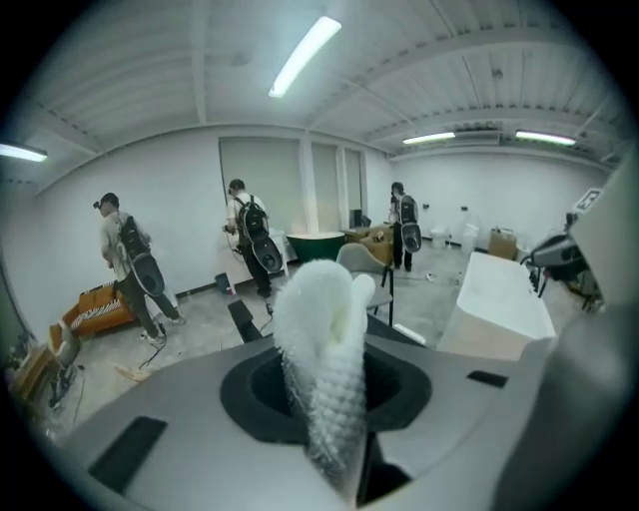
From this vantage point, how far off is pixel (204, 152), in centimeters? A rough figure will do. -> 183
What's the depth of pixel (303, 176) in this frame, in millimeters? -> 2954
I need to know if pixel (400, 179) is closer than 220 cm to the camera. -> No
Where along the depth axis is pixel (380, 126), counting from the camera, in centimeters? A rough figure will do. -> 261
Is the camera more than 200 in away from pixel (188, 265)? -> No
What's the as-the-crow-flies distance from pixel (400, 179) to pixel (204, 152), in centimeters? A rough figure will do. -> 511
